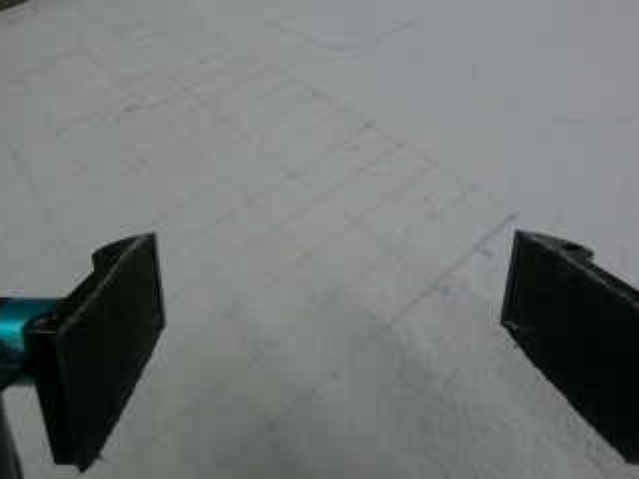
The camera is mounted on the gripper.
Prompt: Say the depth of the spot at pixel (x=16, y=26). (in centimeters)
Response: Close to 31.2 cm.

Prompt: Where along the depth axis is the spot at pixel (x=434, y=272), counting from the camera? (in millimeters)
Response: I'd estimate 157 mm.

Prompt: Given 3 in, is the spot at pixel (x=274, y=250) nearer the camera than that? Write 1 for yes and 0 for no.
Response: 0

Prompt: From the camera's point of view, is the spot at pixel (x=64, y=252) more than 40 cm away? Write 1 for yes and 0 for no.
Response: 0

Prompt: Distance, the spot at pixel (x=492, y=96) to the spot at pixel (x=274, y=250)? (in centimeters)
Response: I get 13.7 cm.

